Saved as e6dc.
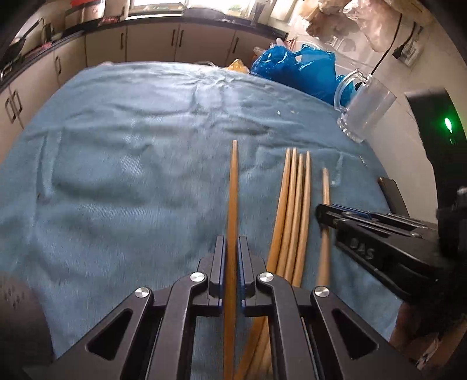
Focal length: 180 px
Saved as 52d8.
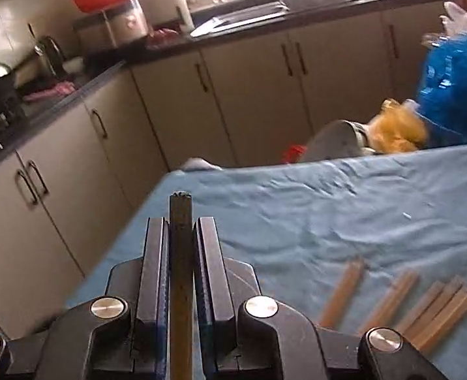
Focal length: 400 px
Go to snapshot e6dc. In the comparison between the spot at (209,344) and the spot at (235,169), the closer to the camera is the spot at (209,344).
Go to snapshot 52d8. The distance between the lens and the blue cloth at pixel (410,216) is 479 millimeters.
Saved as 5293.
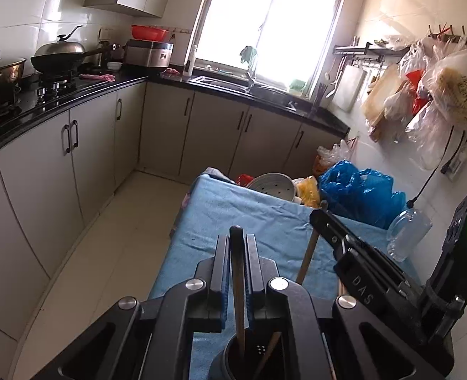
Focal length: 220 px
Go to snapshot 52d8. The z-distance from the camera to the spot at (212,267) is 101 millimeters.
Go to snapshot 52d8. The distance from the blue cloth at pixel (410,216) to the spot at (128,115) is 1413 millimeters.
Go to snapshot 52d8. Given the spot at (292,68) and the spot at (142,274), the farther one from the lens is the spot at (292,68).
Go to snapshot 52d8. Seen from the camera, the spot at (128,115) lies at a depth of 1666 millimeters.
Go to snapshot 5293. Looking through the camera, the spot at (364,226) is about 604 millimeters away.
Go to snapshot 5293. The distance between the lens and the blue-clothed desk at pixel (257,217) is 502 millimeters.
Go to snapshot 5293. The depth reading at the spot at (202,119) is 1411 millimeters.
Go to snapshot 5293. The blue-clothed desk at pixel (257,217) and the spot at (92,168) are 947 millimeters apart.
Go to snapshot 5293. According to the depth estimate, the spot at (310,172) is 1541 millimeters from the camera.
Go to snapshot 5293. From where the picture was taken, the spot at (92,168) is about 975 millimeters away.
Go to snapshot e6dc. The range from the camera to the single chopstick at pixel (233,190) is 156 millimeters.
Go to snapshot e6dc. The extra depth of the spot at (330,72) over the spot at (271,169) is 227 millimeters.
